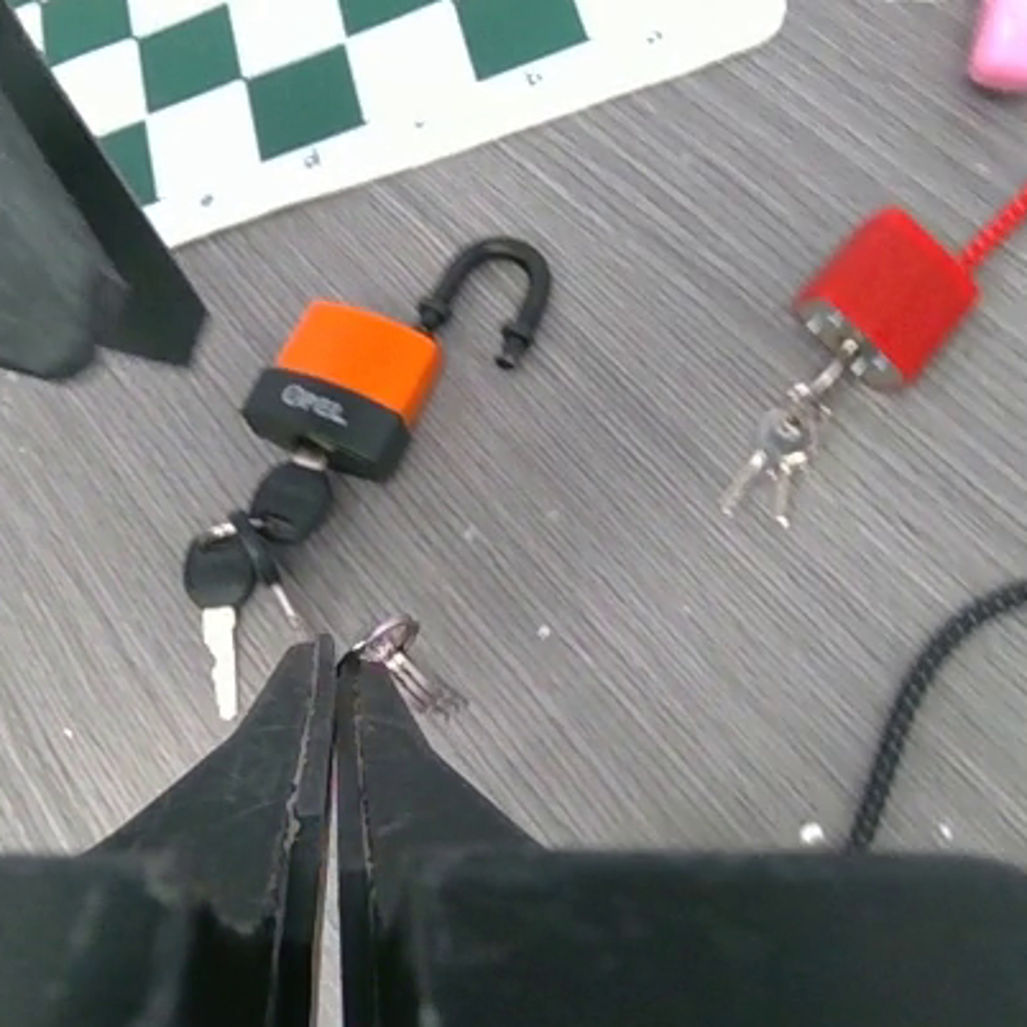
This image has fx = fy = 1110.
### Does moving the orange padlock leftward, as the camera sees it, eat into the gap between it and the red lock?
no

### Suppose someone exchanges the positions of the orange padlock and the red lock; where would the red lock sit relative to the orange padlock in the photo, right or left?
left

